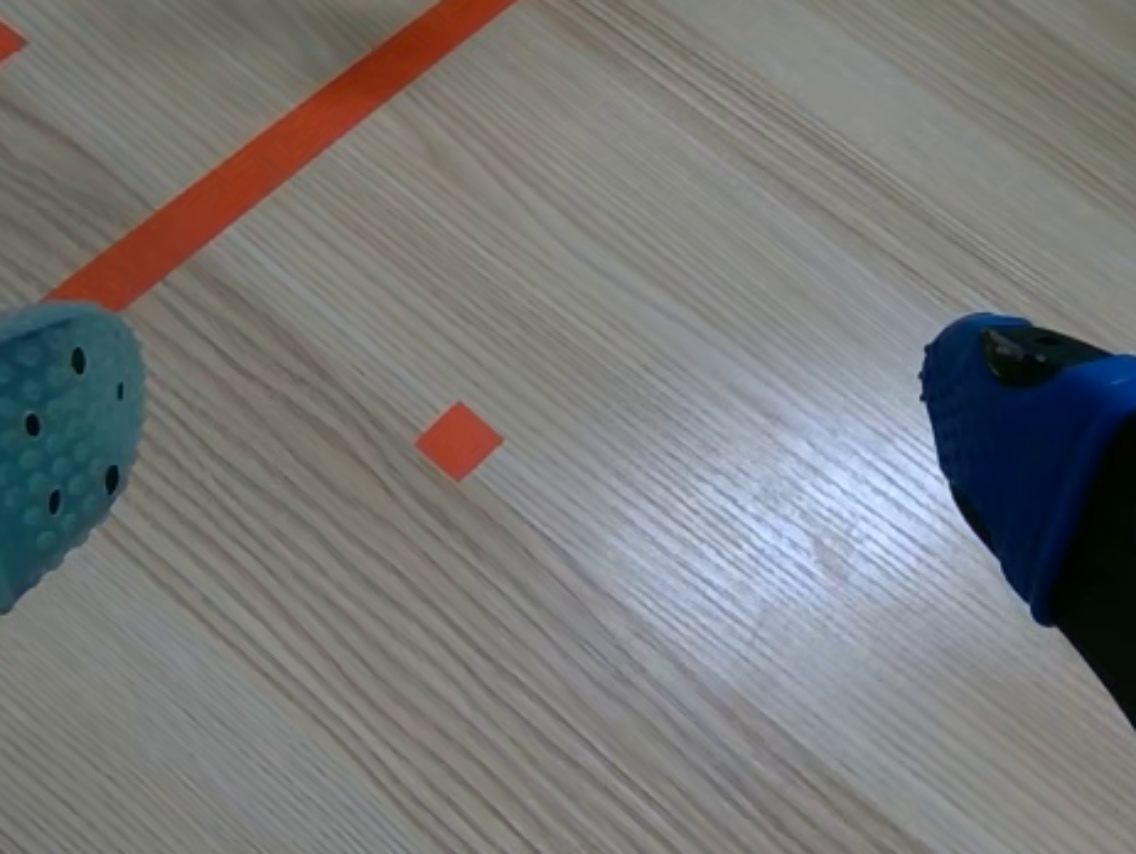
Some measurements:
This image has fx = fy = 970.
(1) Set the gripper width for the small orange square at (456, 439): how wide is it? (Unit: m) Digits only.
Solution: 0.020
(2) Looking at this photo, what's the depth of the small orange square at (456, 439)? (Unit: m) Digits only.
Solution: 0.309
